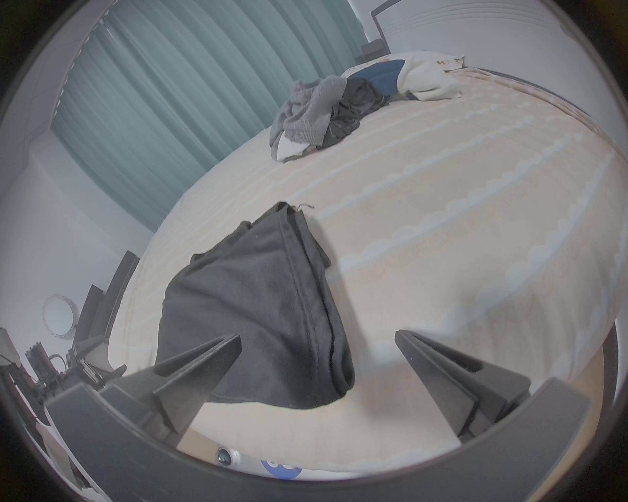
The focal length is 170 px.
[request] Measure the straight-line distance from the point at (314, 353) to the point at (440, 154). Use m.
[reply] 0.252 metres
[request] i need the depth for the point at (440, 154)
Use m.
[reply] 0.162 metres
[request] distance the point at (298, 339) and the point at (225, 205)
Use m.
[reply] 0.398 metres
